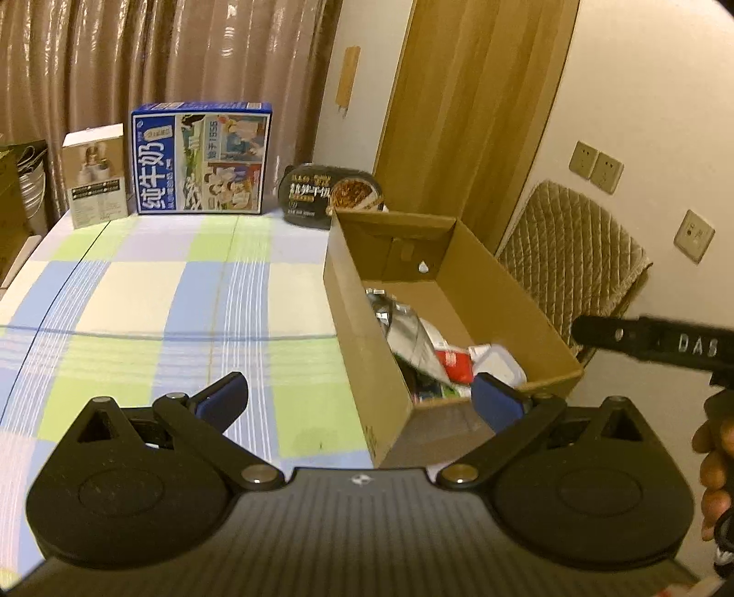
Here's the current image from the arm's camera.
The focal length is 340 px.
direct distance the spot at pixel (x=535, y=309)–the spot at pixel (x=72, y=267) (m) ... 0.722
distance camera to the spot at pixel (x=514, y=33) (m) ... 0.633
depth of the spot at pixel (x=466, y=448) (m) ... 0.320
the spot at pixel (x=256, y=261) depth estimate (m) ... 0.567
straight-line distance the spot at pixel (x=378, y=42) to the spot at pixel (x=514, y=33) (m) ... 0.367
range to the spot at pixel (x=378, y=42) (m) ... 0.747
